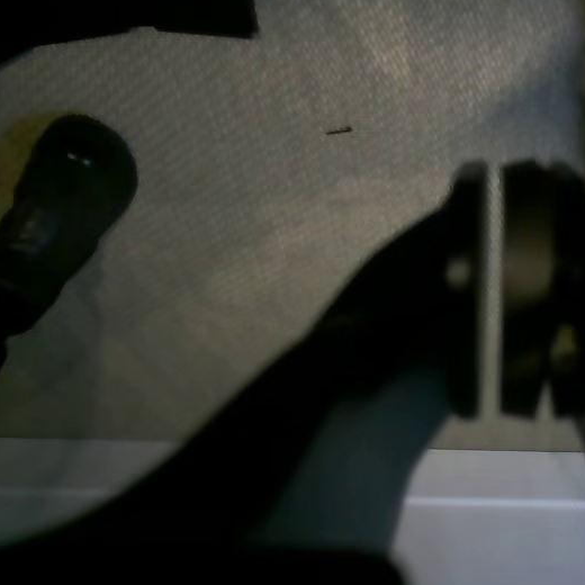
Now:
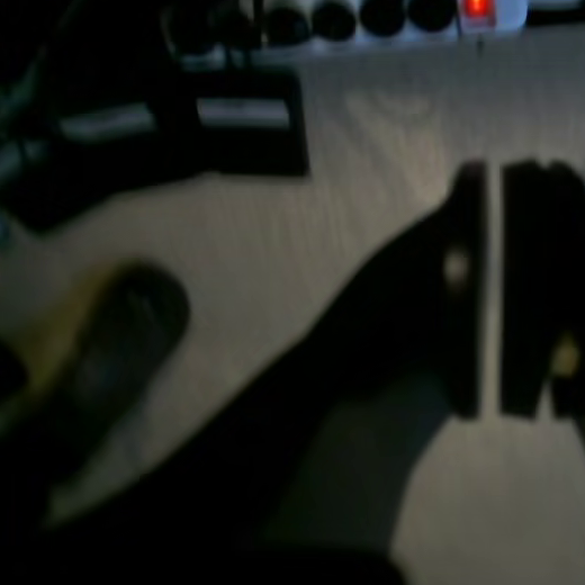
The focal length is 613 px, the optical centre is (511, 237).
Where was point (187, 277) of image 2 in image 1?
[129, 133]
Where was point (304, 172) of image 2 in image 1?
[252, 33]
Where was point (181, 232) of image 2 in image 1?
[120, 88]
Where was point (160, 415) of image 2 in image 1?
[117, 272]
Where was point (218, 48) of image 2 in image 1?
out of view
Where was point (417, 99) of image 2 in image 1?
out of view
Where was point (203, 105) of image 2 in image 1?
out of view
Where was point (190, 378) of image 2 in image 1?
[145, 238]
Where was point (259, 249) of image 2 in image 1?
[206, 110]
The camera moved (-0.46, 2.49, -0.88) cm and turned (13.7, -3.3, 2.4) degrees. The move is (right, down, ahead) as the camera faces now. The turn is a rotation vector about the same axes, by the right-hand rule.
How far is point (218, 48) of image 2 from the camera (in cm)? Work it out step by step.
Same point in image 1: out of view, so can't triangulate
Estimated depth: about 50.3 cm
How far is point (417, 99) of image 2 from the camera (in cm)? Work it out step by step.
Same point in image 1: out of view, so can't triangulate
Estimated depth: about 62.0 cm
